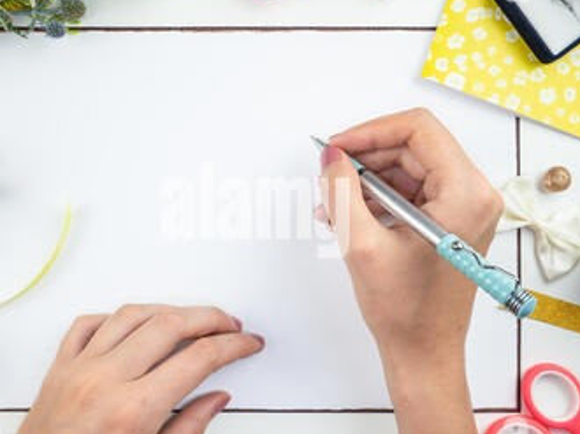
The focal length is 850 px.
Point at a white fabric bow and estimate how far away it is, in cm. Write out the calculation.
Pixel: (545, 227)
Opposite edges: (507, 183), (577, 262)
Apparent size = √((577 − 507)² + (262 − 183)²) = 106 px
Actual size ≈ 5.7 cm
Distance = focal length × actual size / apparent size = 850 × 5.7 / 106 = 45.7 cm
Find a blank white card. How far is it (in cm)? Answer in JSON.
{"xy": [204, 199], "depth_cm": 46.7}
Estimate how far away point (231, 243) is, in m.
0.467
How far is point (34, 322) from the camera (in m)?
0.467
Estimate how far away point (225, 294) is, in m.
0.466
